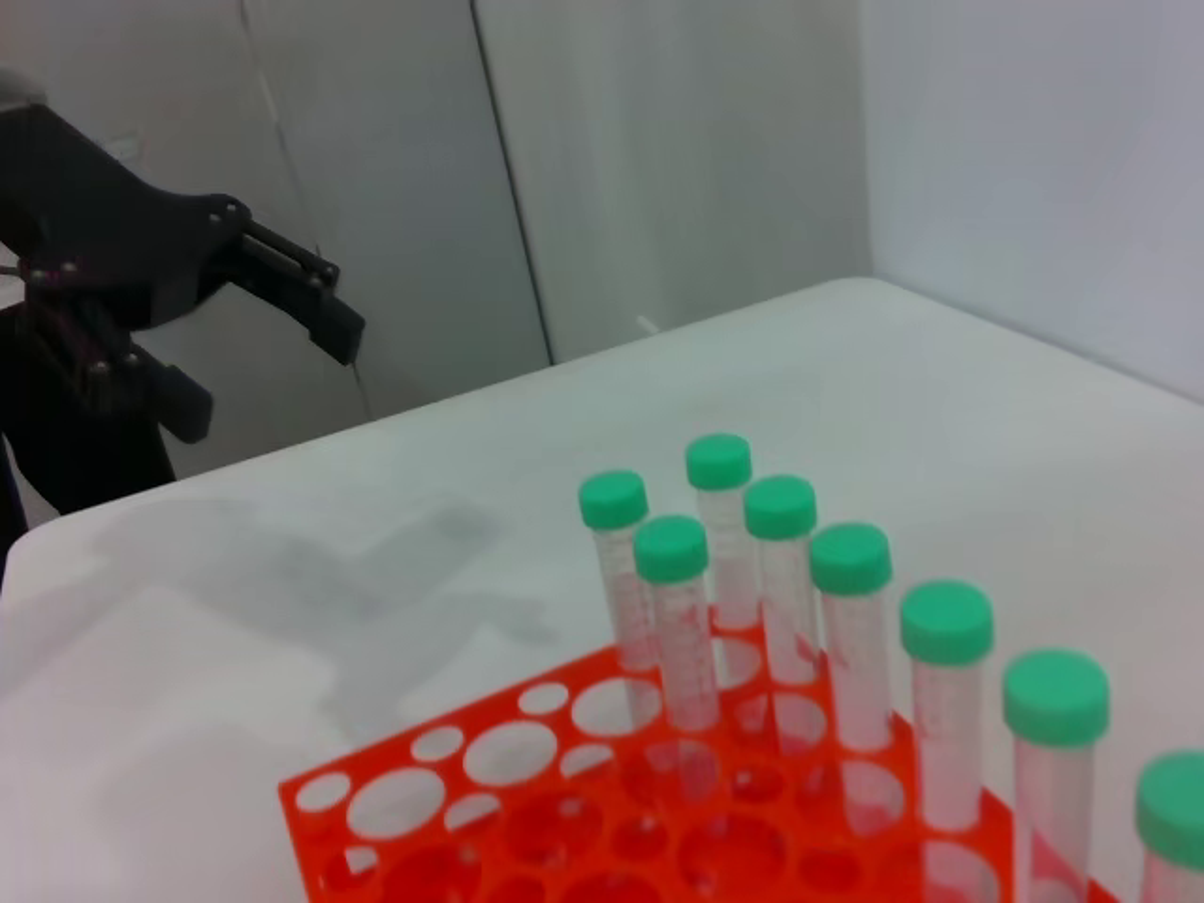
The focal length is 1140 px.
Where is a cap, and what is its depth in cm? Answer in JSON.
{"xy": [1056, 687], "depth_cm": 23.4}
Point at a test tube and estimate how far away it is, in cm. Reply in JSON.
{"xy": [947, 621], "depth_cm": 25.8}
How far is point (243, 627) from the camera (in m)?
0.540
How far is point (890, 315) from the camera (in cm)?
73.7
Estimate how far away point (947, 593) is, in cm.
26.6
